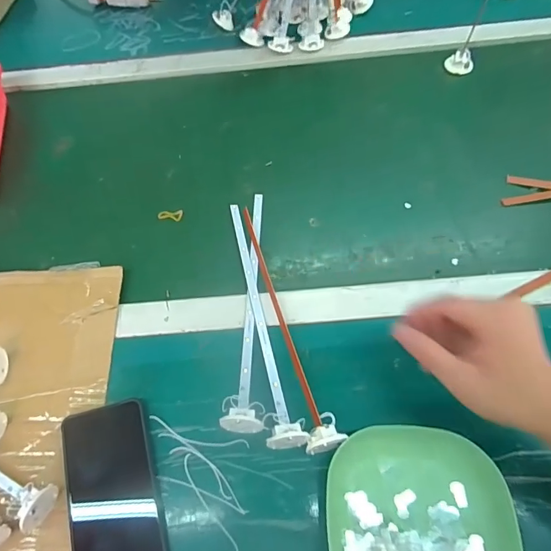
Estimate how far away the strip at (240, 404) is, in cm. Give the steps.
Opposite edges: (254, 196), (252, 434)
Physical size ≈ 25.5 cm
Size in the image = √((254 − 252)² + (434 − 196)²) = 238 px
Focal length ≈ 420 px
Depth = focal length × physical size / size in the image = 420 × 25.5 / 238 = 45.0 cm
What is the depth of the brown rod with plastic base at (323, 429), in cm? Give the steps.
Opposite edges: (248, 209), (314, 455)
Physical size ≈ 26.2 cm
Size in the image = √((314 − 248)² + (455 − 209)²) = 255 px
Depth = focal length × physical size / size in the image = 420 × 26.2 / 255 = 43.2 cm
